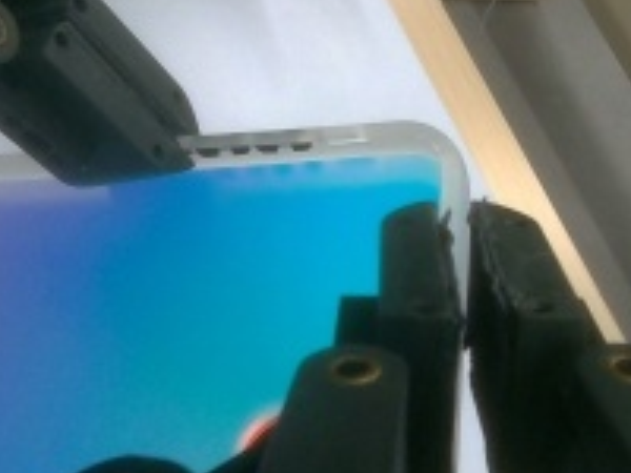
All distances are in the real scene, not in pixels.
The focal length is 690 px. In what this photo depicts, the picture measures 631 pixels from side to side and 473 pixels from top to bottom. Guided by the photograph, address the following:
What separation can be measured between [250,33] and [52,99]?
263 millimetres

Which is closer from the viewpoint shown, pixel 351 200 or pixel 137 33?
pixel 351 200

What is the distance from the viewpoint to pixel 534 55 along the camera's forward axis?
209.6 centimetres

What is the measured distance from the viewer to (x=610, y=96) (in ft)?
7.595

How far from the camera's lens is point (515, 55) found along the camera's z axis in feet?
6.674

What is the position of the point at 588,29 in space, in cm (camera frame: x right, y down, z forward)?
(101.9, -77.2, 243.5)

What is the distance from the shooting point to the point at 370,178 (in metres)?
0.112

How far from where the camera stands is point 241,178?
121 millimetres

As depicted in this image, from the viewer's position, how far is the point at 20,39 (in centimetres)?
11.4

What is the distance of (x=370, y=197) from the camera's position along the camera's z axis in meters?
0.111

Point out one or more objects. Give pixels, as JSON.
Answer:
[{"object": "case", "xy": [105, 342]}]

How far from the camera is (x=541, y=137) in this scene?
191.3 cm

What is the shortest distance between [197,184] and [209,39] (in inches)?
9.59

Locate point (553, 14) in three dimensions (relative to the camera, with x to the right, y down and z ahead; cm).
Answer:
(84.0, -78.4, 231.1)

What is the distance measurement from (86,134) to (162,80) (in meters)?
0.019
